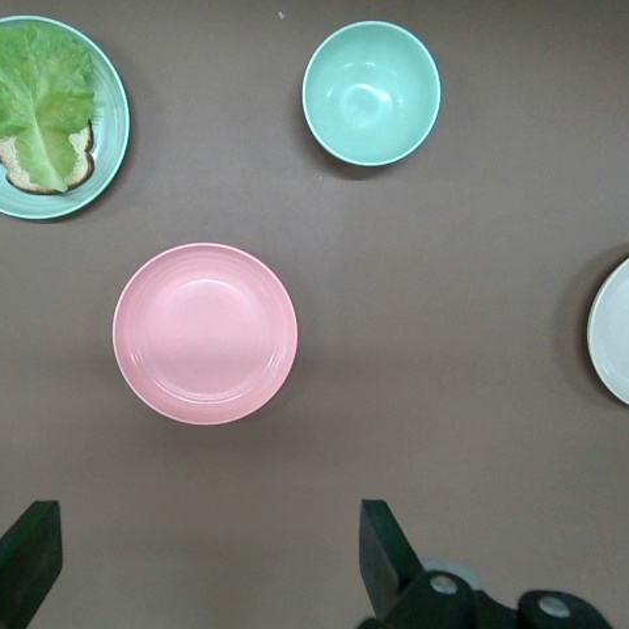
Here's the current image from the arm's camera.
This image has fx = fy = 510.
- How far should the hand move laterally to line up with the pink plate seen at (206, 328)? Measure in cm.
- 3.3 cm to the left, approximately.
- Distance the end effector must still advance to draw level with the pink plate seen at (206, 328)? Measure in cm.
- About 41.0 cm, forward only.
